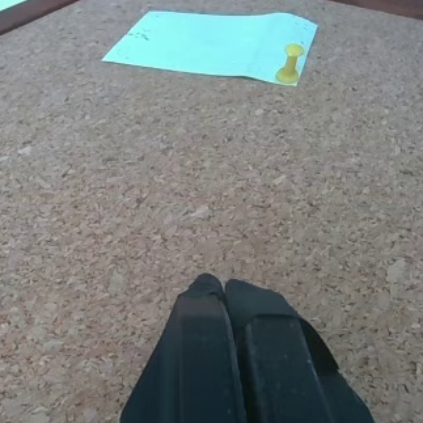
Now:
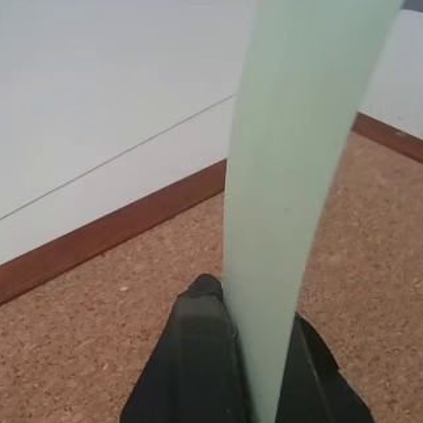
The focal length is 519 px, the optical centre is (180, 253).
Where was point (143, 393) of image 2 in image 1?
on the gripper
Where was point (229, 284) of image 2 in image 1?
moved
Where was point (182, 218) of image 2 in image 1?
out of view
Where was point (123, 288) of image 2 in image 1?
out of view
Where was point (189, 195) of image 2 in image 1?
out of view
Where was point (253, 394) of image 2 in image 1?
on the gripper
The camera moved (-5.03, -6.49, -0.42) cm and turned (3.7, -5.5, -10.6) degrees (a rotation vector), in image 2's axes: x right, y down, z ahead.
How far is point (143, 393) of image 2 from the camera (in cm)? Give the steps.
Same point in image 1: it moves with the camera, so can't triangulate
Depth by eye ≈ 6.7 cm
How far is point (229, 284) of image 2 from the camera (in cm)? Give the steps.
Same point in image 1: it moved, so can't triangulate
Depth by eye ≈ 8.3 cm
